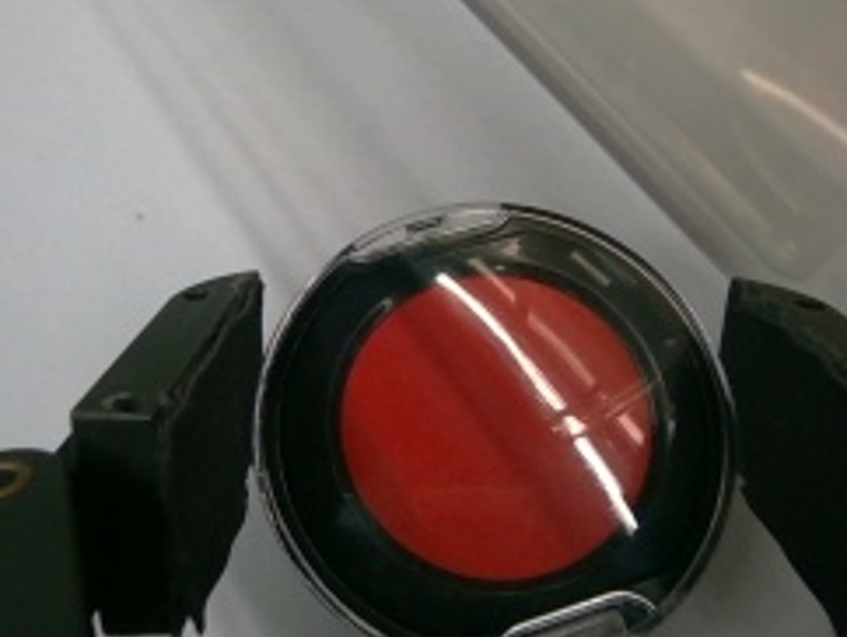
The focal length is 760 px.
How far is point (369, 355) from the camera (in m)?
0.088
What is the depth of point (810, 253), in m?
0.135
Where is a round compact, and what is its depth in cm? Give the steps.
Location: (495, 404)
Edge pixels: (257, 442), (729, 442)
Size in the image = 729 - 257 = 472 px
True size ≈ 5.4 cm
Distance = focal length · true size / size in the image = 760 · 5.4 / 472 = 8.7 cm
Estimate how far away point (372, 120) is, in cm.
14.7
